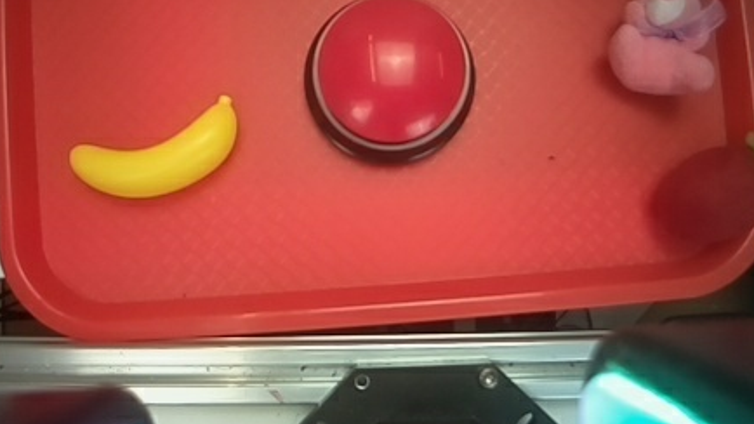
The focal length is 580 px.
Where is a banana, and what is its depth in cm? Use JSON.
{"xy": [158, 155], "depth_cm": 27.8}
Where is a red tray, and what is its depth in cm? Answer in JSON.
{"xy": [44, 294], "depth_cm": 28.8}
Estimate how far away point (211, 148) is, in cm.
28.0
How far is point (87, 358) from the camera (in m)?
0.29
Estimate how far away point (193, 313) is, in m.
0.29
